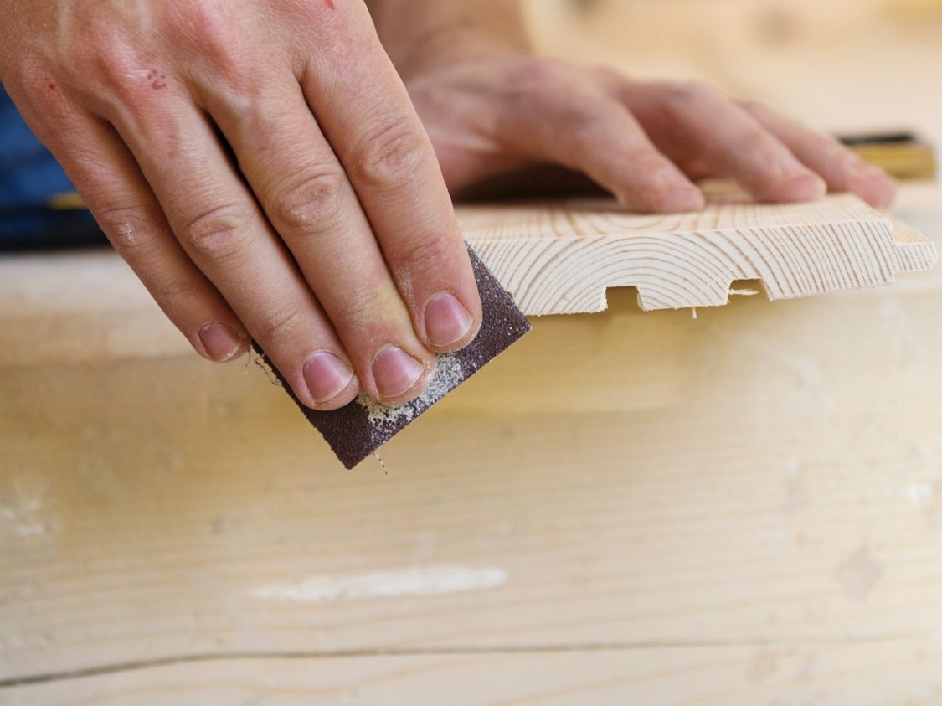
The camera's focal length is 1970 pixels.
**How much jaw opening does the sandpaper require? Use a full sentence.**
To grasp the sandpaper, the gripper must open about 60 millimetres.

